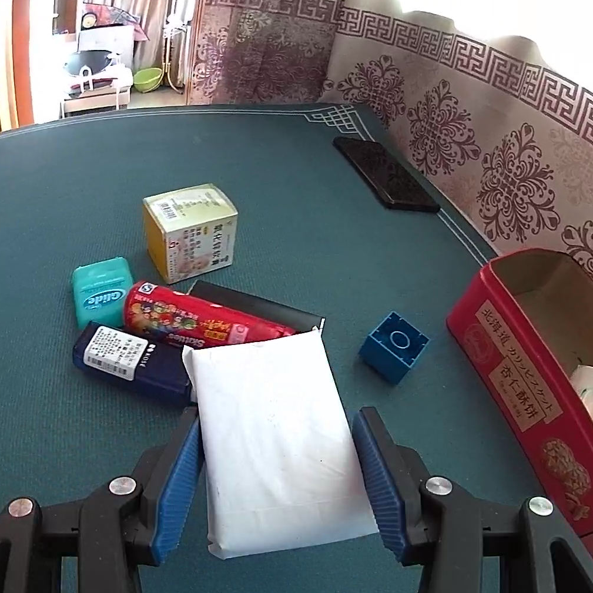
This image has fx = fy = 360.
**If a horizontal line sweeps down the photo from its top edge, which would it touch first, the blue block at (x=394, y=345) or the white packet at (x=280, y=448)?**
The blue block.

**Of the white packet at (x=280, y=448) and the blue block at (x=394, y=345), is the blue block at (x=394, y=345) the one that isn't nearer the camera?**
Yes.

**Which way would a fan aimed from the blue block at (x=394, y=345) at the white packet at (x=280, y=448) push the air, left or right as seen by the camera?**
Left.

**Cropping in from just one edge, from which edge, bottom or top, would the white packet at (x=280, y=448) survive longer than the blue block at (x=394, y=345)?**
Top.

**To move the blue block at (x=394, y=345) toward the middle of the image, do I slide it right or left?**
Left.

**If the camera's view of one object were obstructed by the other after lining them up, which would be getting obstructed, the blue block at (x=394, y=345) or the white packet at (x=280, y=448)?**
The blue block.

